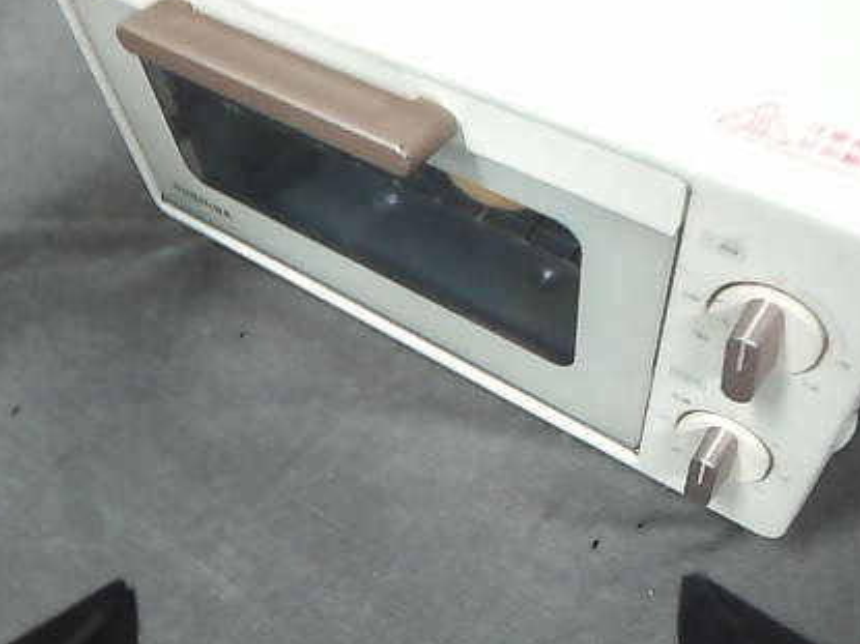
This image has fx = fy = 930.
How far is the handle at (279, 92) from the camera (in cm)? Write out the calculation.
Physical size ≈ 2.4 cm
Endpoints: (269, 117), (297, 54)
Size in pixels = √((297 − 269)² + (117 − 54)²) = 69 px
Depth = focal length × physical size / size in pixels = 930 × 2.4 / 69 = 32.3 cm
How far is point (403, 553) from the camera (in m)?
0.423
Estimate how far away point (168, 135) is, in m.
0.463
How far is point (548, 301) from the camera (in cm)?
39.3
